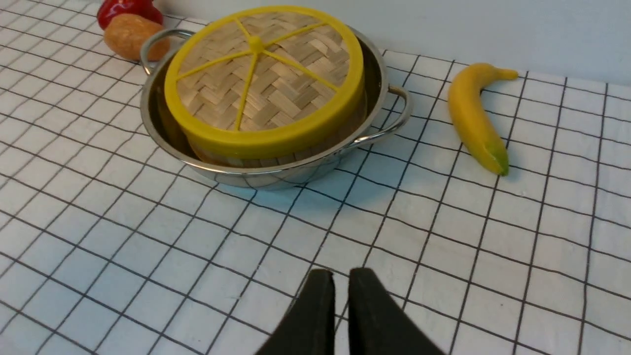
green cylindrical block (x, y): Not in frame
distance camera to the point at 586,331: 14.9 inches
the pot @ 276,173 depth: 17.2 inches
